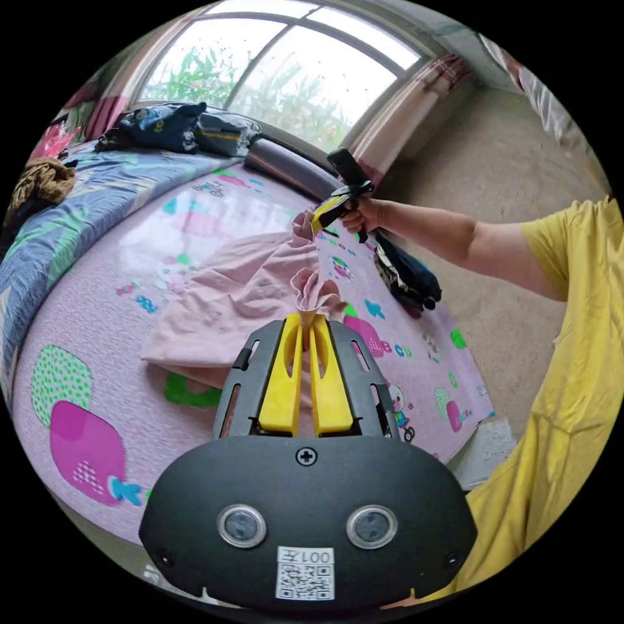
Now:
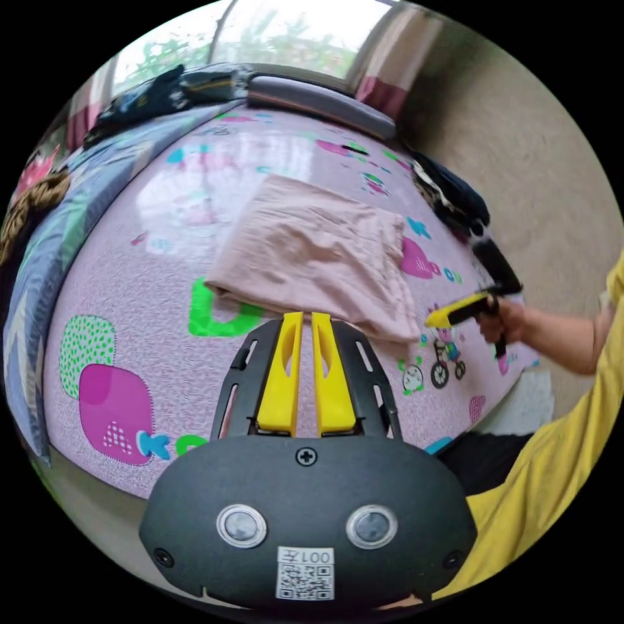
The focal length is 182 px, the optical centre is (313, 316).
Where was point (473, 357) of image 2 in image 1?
[422, 421]
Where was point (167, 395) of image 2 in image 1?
[140, 450]
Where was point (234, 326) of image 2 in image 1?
[206, 399]
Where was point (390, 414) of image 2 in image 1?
on the gripper
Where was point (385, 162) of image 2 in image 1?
[352, 244]
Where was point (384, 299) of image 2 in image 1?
hidden
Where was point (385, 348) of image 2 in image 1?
hidden
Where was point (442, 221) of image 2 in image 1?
[397, 301]
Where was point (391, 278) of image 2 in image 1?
hidden
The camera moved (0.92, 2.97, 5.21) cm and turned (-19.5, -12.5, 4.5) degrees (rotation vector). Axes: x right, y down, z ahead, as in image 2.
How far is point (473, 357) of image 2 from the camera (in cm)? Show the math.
Match in image 1: (422, 421)
Lens distortion: too large to triangulate
Estimated depth ≈ 36.1 cm
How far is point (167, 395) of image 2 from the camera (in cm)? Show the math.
Match in image 1: (140, 450)
Lens distortion: too large to triangulate
Estimated depth ≈ 16.4 cm
